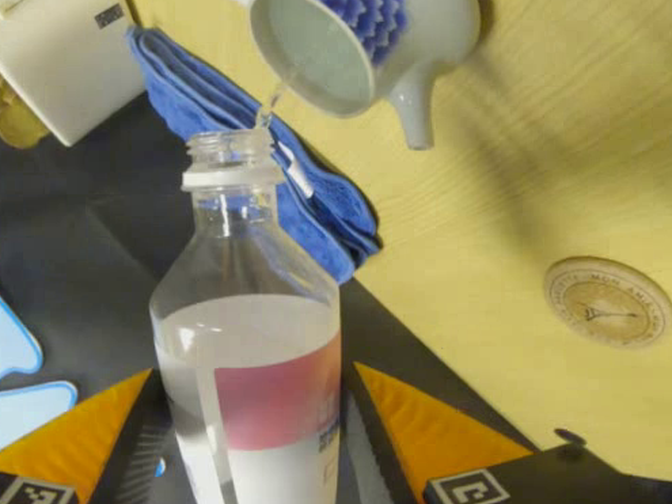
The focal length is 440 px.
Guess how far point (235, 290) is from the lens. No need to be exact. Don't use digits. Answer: Eleven centimetres
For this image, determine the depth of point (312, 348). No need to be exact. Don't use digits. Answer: Twelve centimetres
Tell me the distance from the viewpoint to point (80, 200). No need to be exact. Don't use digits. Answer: Fifty centimetres
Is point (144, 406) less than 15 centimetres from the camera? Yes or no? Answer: Yes
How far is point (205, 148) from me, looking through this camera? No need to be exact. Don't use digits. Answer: Twelve centimetres
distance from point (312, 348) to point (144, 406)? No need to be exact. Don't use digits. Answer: Five centimetres
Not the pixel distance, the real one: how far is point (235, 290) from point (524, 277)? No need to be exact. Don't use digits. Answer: Twenty-seven centimetres
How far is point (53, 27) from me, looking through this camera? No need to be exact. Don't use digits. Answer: Thirty-three centimetres
